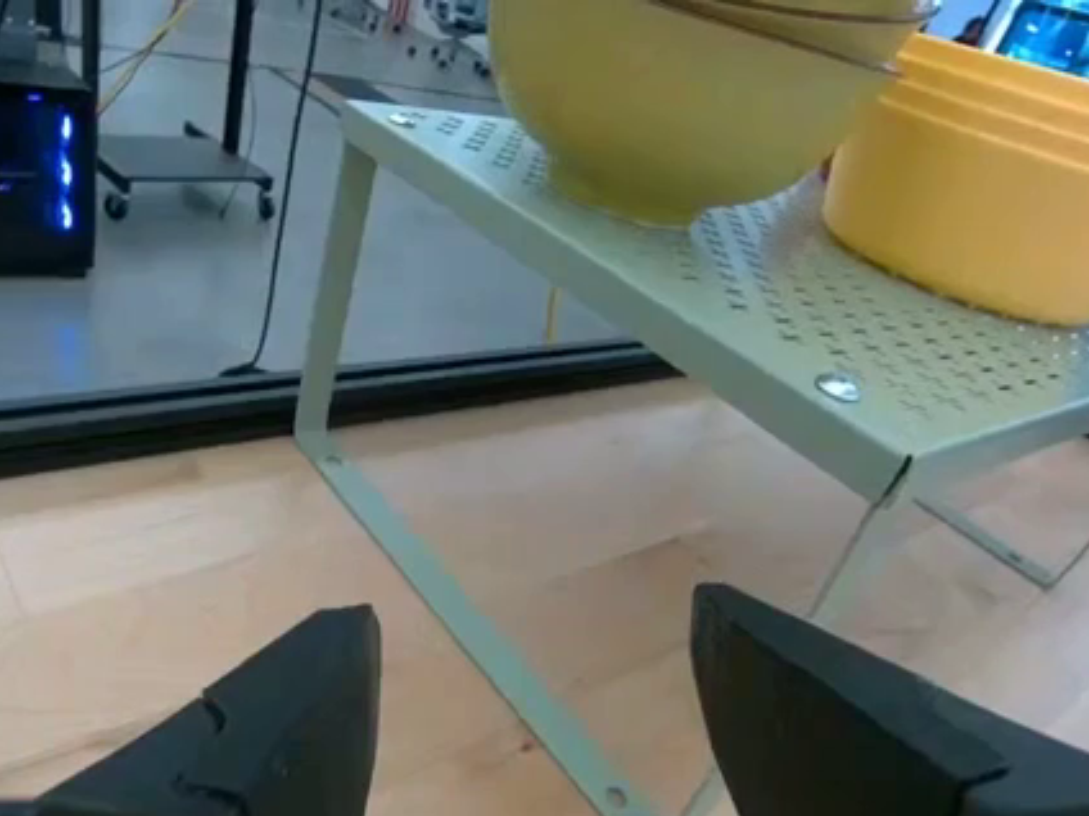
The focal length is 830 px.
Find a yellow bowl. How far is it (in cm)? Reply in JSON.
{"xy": [1023, 232], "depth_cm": 23.8}
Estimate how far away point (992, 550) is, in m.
0.42
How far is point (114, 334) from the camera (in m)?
1.97
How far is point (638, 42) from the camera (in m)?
0.19
